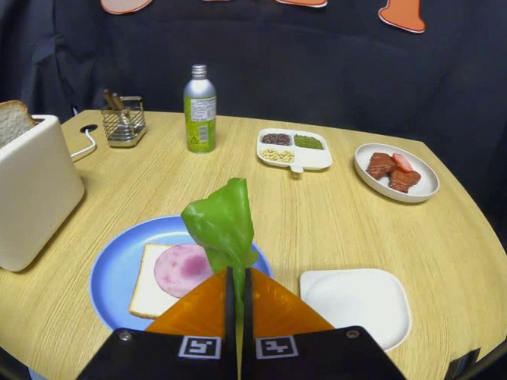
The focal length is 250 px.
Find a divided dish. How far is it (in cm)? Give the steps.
Position in the image: (294, 150)
Edge pixels: (257, 147), (331, 155)
Apparent size = √((331 − 257)² + (155 − 147)²) = 74 px
True size ≈ 16.3 cm
Distance = focal length × true size ÷ apparent size = 250 × 16.3 ÷ 74 = 55.1 cm
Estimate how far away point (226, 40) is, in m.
0.647
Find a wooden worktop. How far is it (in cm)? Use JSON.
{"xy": [340, 236], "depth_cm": 33.4}
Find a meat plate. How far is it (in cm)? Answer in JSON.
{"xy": [397, 173], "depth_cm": 45.2}
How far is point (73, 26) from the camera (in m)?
0.693
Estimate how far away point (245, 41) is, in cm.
63.7
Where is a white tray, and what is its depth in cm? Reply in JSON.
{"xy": [359, 304], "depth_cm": 22.0}
